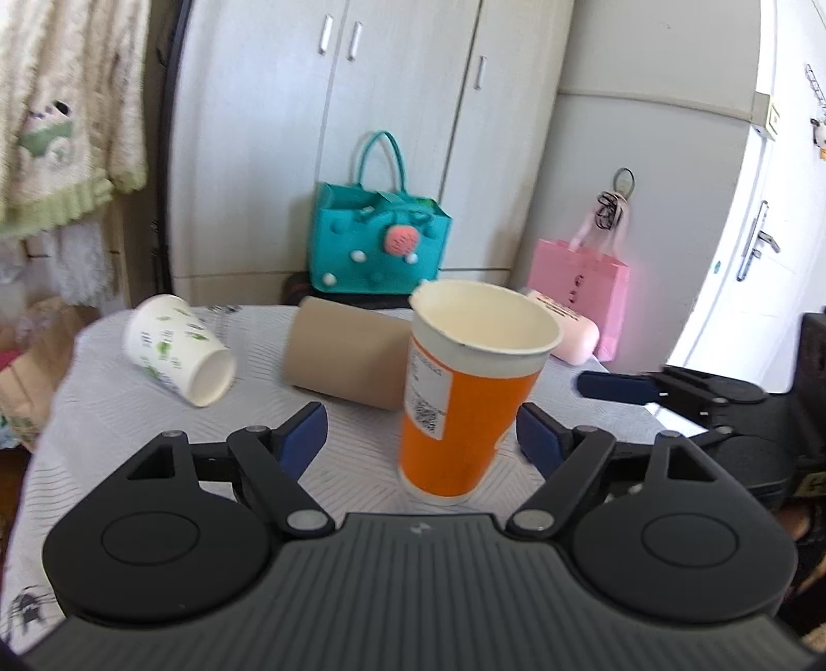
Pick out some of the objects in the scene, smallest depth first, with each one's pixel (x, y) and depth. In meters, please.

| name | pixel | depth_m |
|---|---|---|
| orange paper cup | [478, 350] | 0.174 |
| white green paper cup | [163, 337] | 0.249 |
| white door | [253, 81] | 0.673 |
| white wardrobe | [274, 100] | 0.718 |
| teal handbag | [362, 241] | 0.782 |
| white door | [400, 67] | 0.798 |
| pink gift bag | [593, 283] | 0.907 |
| white door | [511, 85] | 0.945 |

